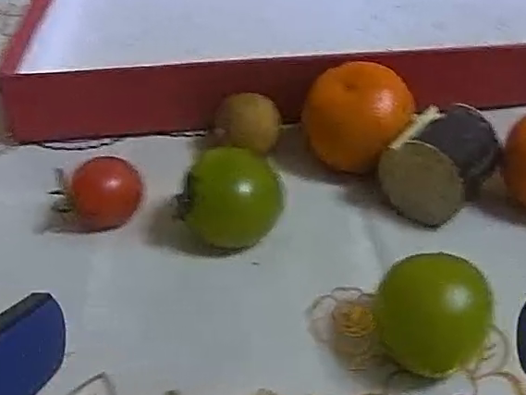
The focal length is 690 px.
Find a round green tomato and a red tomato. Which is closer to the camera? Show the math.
Round green tomato: at (432, 304), depth ~ 17.7 cm
Red tomato: at (103, 187), depth ~ 23.7 cm
Compare the depths: 17.7 < 23.7
Answer: round green tomato
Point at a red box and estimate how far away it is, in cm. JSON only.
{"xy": [139, 29], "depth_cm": 38.0}
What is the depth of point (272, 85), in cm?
28.3
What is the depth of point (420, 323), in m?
0.177
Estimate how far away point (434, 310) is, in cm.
17.6
